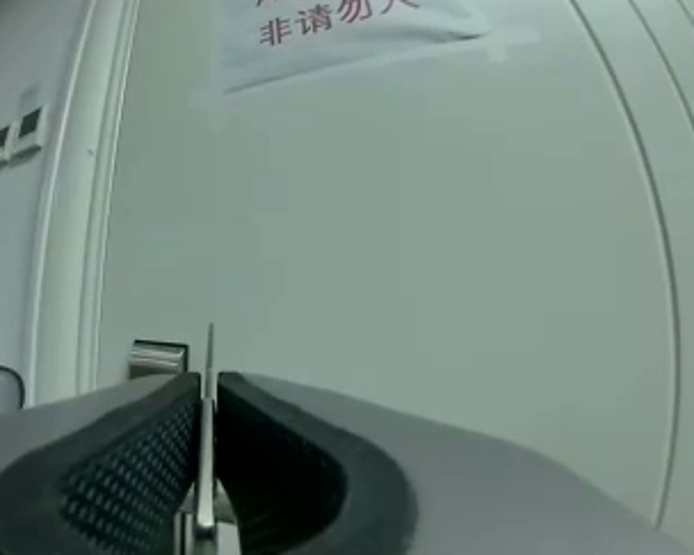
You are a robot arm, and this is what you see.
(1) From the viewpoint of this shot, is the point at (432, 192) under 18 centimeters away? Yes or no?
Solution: No.
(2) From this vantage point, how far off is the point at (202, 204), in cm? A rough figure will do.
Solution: Close to 34 centimeters.
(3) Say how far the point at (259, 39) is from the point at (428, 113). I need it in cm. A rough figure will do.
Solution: 22 centimeters
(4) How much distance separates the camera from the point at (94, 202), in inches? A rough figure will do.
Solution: It's about 14 inches away.
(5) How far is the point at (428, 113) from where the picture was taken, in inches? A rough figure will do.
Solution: Somewhere near 12 inches.
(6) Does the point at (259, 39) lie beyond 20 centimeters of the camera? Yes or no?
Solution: Yes.
